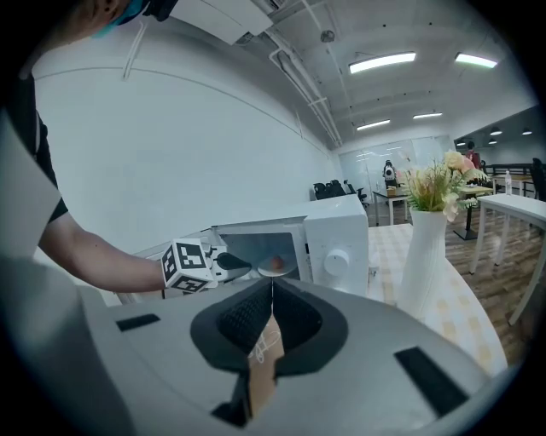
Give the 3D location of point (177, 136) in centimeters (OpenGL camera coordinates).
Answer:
(-57.3, 48.7, -60.8)

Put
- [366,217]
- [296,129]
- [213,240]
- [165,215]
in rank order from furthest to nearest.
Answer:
[296,129]
[165,215]
[213,240]
[366,217]

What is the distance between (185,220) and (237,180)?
1.638 ft

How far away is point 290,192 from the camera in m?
1.63

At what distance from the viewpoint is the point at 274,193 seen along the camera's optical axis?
1.35 metres

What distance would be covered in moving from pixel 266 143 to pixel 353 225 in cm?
143.1

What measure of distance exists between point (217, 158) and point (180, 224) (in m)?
0.52

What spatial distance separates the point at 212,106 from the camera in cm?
78.9

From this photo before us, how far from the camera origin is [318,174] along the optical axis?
271.9 centimetres

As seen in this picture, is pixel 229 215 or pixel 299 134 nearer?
pixel 229 215

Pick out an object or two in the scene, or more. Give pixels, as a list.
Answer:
- food (275, 261)

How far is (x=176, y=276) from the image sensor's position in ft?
0.53

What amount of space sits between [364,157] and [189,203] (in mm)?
5442

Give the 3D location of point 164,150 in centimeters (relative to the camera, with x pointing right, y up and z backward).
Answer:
(-60.4, 37.2, -55.1)

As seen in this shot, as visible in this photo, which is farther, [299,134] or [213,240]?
[299,134]

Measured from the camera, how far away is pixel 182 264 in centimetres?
17.3

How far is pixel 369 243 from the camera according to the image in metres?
0.51

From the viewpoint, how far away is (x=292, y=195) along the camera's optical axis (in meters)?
1.66
